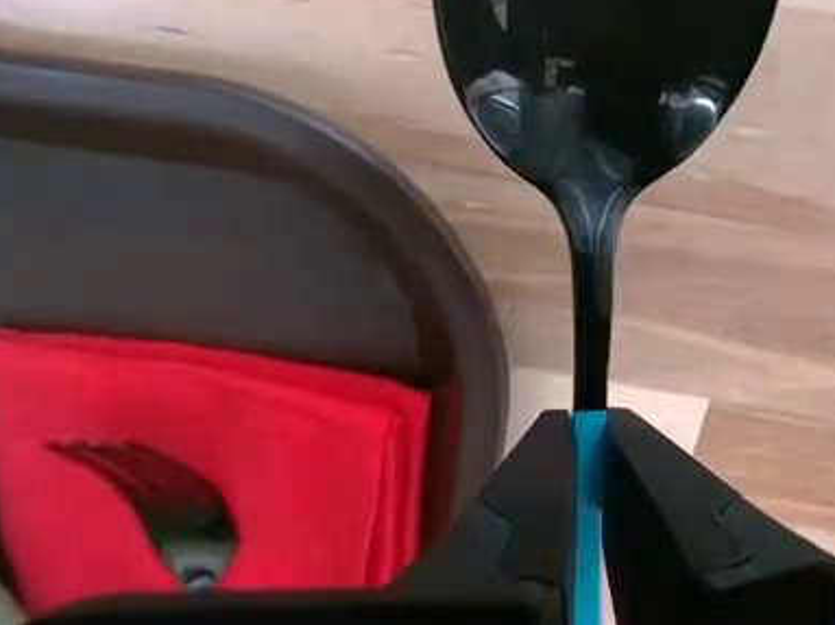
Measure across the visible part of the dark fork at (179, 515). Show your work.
True span ≈ 4.5 cm
Opposite edges: (107, 442), (228, 565)
Apparent span = √((228 − 107)² + (565 − 442)²) = 173 px
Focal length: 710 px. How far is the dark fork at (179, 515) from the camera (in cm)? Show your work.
Depth = focal length × true span / apparent span = 710 × 4.5 / 173 = 18.5 cm
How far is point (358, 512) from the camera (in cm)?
17.2
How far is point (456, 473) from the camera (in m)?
0.16
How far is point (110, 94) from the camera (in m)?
0.14
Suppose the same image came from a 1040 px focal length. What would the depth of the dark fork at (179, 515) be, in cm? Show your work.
Depth = focal length × true span / apparent span = 1040 × 4.5 / 173 = 27.1 cm
